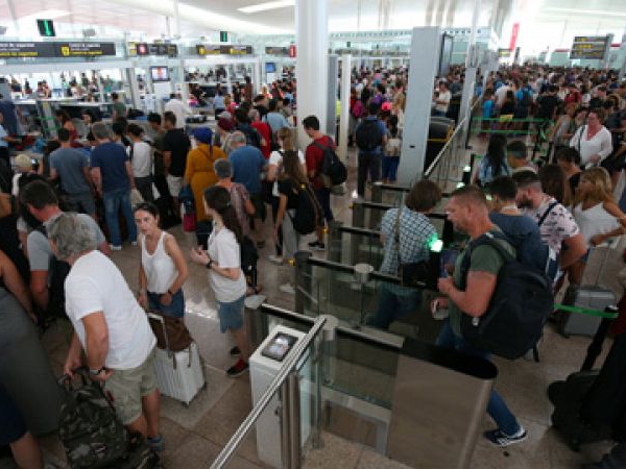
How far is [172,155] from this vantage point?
5.78 meters

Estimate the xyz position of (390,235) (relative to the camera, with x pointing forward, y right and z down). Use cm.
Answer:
(322, 65, 0)

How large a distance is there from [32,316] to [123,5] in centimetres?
3477

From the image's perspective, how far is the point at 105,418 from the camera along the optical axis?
6.68ft

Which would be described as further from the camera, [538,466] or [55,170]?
[55,170]

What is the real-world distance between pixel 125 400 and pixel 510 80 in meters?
20.3

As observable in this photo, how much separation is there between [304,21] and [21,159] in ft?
16.8

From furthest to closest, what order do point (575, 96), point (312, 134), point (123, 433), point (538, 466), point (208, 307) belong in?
1. point (575, 96)
2. point (312, 134)
3. point (208, 307)
4. point (538, 466)
5. point (123, 433)

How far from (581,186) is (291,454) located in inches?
138

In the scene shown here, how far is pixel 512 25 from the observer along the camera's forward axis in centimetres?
5287

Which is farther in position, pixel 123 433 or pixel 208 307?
pixel 208 307

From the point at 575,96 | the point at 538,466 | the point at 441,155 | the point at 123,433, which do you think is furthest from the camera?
the point at 575,96

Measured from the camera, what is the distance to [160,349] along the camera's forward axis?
9.28 ft

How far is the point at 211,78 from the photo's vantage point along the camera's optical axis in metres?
25.0

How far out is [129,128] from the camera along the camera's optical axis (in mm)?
5425

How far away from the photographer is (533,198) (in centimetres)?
333

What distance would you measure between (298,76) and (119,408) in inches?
258

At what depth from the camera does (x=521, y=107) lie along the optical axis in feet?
41.3

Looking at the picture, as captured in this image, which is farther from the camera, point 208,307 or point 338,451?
point 208,307

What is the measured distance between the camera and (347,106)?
9.33 meters

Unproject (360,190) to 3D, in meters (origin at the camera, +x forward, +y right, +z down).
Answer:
(7.64, 0.94, -0.89)

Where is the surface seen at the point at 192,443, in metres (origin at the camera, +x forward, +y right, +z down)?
(2.81, -0.90, 1.56)

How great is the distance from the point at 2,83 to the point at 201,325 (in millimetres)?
9977
